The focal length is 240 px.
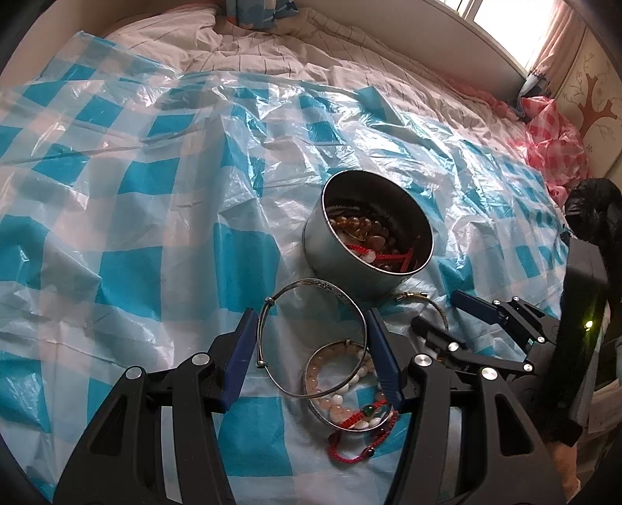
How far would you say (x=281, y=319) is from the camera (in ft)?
0.50

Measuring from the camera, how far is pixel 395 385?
71 mm

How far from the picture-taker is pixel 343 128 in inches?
12.75

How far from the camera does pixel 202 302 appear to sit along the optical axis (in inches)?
5.45

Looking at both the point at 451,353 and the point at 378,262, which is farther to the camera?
the point at 378,262

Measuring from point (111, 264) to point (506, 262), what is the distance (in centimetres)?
44.3

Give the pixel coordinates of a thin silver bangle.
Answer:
[322, 286]

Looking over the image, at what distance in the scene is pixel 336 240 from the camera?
0.490ft

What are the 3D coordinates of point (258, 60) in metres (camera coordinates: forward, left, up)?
(0.390, 0.112, 0.421)

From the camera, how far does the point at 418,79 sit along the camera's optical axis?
24.88 inches

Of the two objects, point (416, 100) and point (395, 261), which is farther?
point (416, 100)

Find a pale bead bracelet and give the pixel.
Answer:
(334, 398)

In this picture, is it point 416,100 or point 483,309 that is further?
point 416,100

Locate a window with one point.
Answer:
(505, 23)

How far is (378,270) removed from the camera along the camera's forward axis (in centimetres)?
14.5

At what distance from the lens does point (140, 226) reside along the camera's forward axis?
0.505 feet

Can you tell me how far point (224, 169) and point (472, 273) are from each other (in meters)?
0.27

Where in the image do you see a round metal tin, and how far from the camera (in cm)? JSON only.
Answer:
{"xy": [334, 248], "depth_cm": 15.5}

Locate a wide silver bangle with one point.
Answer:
[313, 409]

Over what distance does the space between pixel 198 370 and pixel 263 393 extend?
75mm

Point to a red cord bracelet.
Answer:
[350,452]

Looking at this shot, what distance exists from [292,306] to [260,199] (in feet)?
0.32

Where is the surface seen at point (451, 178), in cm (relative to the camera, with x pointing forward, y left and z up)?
(32.5, -22.8, 12.1)
